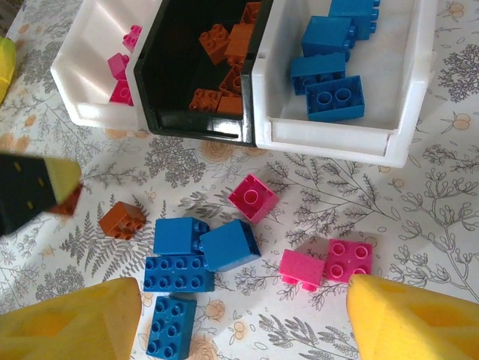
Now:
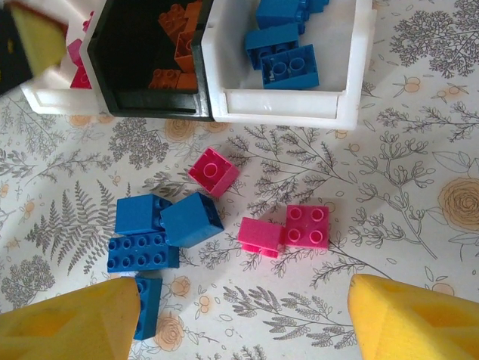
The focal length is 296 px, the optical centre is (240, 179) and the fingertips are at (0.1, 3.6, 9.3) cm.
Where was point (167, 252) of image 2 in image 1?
[204, 277]
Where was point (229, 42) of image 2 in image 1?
[275, 70]
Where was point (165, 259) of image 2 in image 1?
[202, 284]
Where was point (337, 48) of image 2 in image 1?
[383, 79]
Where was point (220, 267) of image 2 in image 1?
[256, 294]
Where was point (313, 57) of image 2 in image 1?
[361, 89]
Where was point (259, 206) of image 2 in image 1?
[298, 235]
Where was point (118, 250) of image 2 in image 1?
[155, 270]
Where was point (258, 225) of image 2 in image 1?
[300, 258]
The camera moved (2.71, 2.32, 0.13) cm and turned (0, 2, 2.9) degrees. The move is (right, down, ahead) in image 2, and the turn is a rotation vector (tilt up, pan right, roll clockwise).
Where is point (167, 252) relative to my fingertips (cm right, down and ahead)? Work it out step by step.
Same point in image 1: (204, 277)
Lens distortion: small
Without the rotation = (204, 277) rotated by (0, -2, -2.9) degrees = (199, 279)
Disparity in x = 199 − 167 = 32 px
Pixels from centre = 199 − 240 = -41 px
Depth = (focal length × move right − pixels from centre × move ahead) / disparity = (296 × 2.71 − (-41) × 0.13) / 32 = (802.16 − (-5.33)) / 32 = 807.49 / 32 = 25.2 cm
Right of the camera = (x − centre x) × depth / focal length = (167 − 240) × 25.2 / 296 = -6.2 cm
Down from the camera = (y − centre y) × depth / focal length = (252 − 179) × 25.2 / 296 = 6.2 cm
From the fingertips = (right, down, depth) − fingertips = (-6.2, 6.2, 25.2) − (0.1, 3.6, 9.3) = (-6.3, 2.6, 15.9) cm
Between the fingers? no
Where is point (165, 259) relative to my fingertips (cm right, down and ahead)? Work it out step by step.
Same point in image 1: (202, 284)
Lens distortion: small
Without the rotation = (202, 284) rotated by (0, -2, -2.9) degrees = (197, 287)
Disparity in x = 197 − 165 = 32 px
Pixels from centre = 197 − 240 = -43 px
Depth = (focal length × move right − pixels from centre × move ahead) / disparity = (296 × 2.71 − (-43) × 0.13) / 32 = (802.16 − (-5.59)) / 32 = 807.75 / 32 = 25.2 cm
Right of the camera = (x − centre x) × depth / focal length = (165 − 240) × 25.2 / 296 = -6.4 cm
Down from the camera = (y − centre y) × depth / focal length = (259 − 179) × 25.2 / 296 = 6.8 cm
From the fingertips = (right, down, depth) − fingertips = (-6.4, 6.8, 25.2) − (0.1, 3.6, 9.3) = (-6.5, 3.2, 15.9) cm
Between the fingers? no
